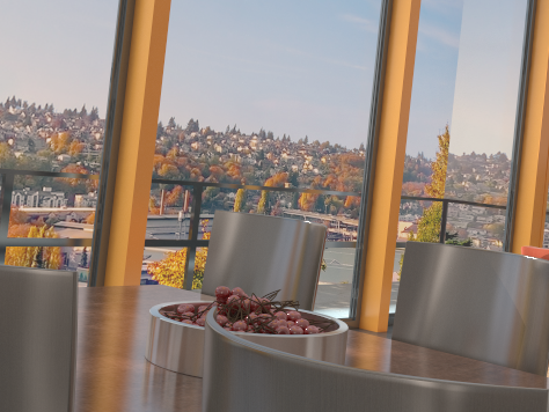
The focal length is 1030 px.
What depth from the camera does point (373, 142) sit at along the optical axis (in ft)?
23.6

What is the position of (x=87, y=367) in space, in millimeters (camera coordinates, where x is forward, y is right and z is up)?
(2067, -360, -312)

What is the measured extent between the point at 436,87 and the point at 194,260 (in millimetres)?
2589

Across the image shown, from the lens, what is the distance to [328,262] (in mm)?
7042

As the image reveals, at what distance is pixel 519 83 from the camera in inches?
337

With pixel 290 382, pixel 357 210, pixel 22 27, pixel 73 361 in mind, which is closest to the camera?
pixel 290 382

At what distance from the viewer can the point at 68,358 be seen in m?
1.52

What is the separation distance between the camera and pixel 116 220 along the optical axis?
5660 mm

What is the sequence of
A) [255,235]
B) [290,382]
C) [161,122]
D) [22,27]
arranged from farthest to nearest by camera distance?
[161,122] > [22,27] > [255,235] > [290,382]

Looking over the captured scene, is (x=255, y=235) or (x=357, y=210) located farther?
(x=357, y=210)

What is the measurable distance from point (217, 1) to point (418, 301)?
3711 millimetres

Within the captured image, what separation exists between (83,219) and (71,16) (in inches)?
42.2

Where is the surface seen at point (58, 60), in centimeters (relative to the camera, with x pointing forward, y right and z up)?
(538, -111, 75)

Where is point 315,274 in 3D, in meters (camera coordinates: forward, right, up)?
(3.02, 0.12, -0.20)

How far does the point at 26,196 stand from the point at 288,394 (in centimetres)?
450

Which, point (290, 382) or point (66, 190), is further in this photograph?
point (66, 190)

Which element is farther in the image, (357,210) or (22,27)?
(357,210)

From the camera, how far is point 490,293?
269 centimetres

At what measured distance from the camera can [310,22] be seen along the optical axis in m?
6.66

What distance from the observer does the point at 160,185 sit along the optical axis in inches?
234

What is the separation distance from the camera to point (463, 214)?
8149mm

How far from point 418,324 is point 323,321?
0.55 metres

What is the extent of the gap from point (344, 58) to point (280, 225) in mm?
3862
